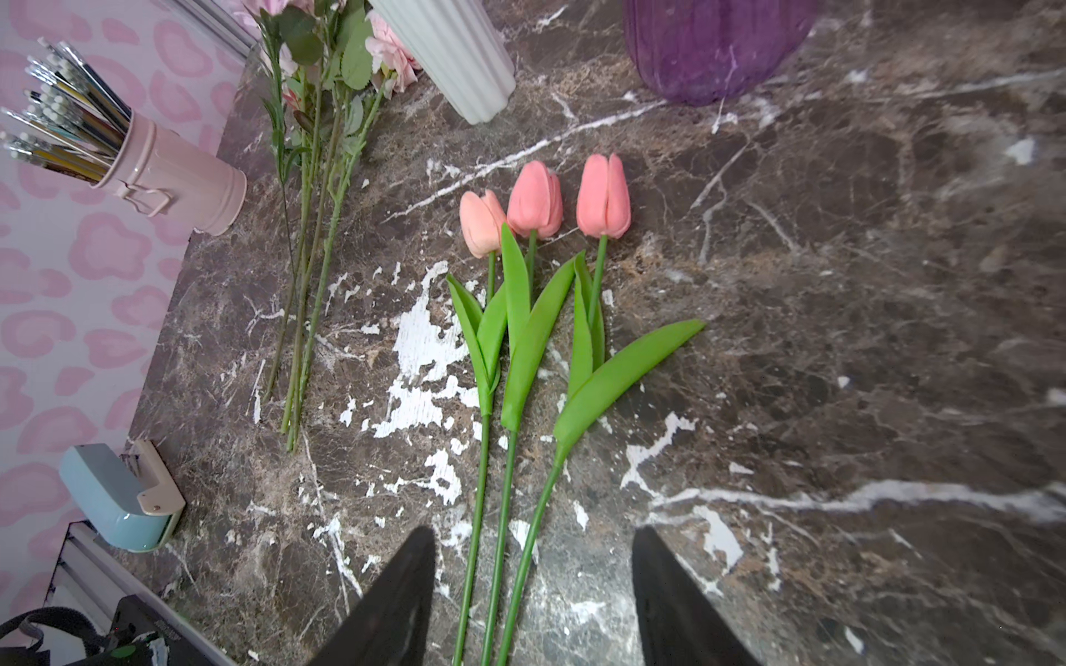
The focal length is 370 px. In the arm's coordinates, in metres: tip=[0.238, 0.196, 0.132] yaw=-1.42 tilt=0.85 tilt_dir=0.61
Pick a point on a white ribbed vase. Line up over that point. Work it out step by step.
White ribbed vase: pixel (449, 35)
Spot straight below the gripper: (636, 495)
Gap right in the picture: about -0.091 m
Gap up in the picture: about 0.278 m
Picture right, in the arm's axes = (cos(yaw), sin(yaw)) = (cos(-1.42), sin(-1.42)) = (0.150, -0.989)
Picture up, in the arm's axes = (-sin(yaw), cos(yaw)) = (0.989, 0.150)
Move = gap right * picture right + gap up * picture up = -0.091 * (0.150, -0.989) + 0.278 * (0.989, 0.150) = (0.261, 0.132) m
Goal = tip + move = (0.238, 0.196) + (0.261, 0.132) = (0.499, 0.328) m
Distance to move = sqrt(0.261^2 + 0.132^2) = 0.292 m
Lined up to begin with (within 0.02 m)? 0.292 >= 0.02, so no
